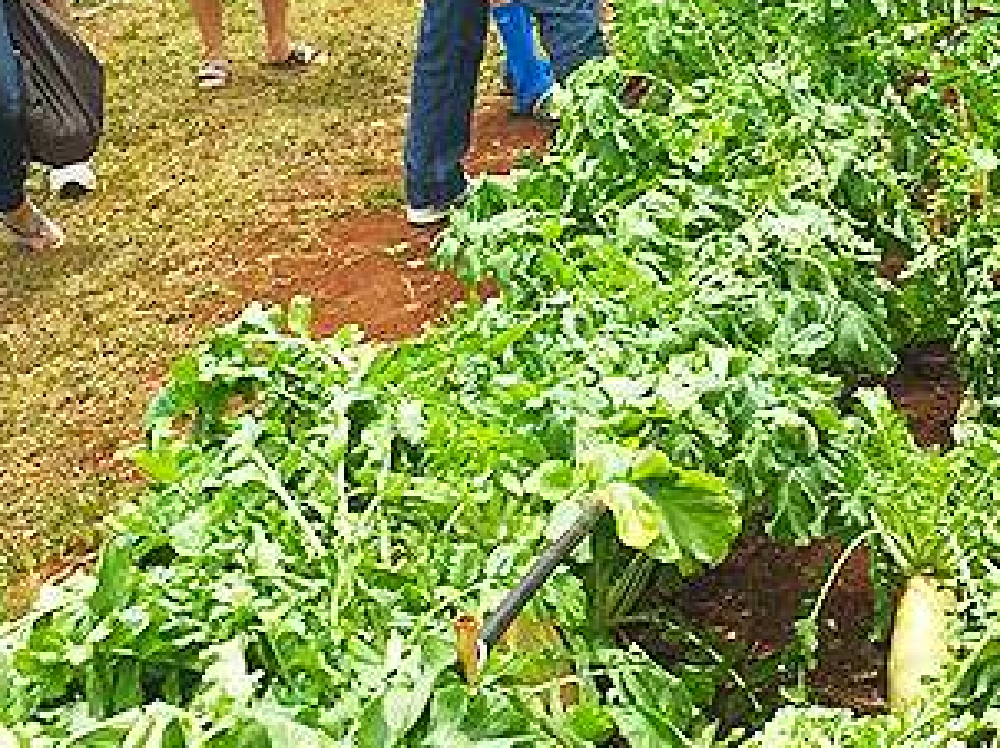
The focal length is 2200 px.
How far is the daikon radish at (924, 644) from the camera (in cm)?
298.6
